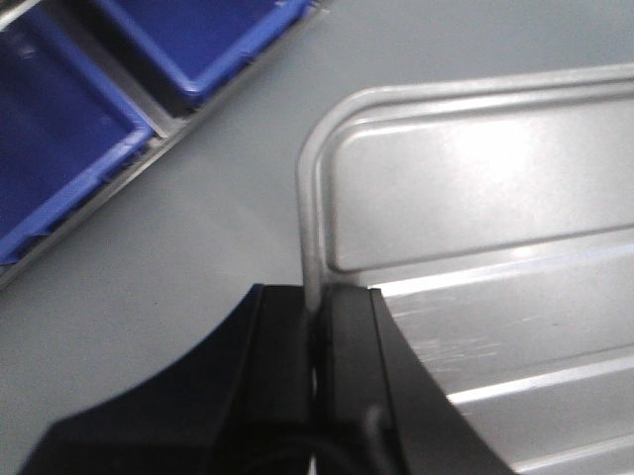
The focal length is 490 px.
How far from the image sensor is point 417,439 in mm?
62

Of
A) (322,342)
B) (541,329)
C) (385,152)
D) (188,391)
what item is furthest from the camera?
(541,329)

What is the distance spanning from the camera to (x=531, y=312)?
0.512ft

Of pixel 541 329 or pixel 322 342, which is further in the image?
pixel 541 329

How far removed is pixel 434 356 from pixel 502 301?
0.027m

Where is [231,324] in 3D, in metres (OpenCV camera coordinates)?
(-0.014, 0.021, 0.096)

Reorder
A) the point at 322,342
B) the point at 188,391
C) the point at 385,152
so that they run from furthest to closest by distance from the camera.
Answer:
the point at 385,152, the point at 322,342, the point at 188,391

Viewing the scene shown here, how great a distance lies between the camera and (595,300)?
15.9cm

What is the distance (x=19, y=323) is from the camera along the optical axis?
924mm

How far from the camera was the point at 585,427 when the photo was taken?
7.00 inches

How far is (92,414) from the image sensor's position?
2.40 inches

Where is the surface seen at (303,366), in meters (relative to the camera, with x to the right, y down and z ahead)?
(0.000, 0.026, 0.085)

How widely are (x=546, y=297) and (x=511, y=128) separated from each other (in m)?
0.057

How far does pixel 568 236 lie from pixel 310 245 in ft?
0.275

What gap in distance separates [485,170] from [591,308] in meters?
0.064

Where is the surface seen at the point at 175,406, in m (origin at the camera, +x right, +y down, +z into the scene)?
(-0.017, 0.025, 0.064)

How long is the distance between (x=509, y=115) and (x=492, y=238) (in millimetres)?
36

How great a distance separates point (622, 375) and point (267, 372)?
151 millimetres

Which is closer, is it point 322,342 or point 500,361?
point 322,342

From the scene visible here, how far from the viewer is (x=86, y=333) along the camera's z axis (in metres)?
0.942

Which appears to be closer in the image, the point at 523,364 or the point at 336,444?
the point at 336,444

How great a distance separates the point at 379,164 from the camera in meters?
0.130

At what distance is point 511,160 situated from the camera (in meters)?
0.138
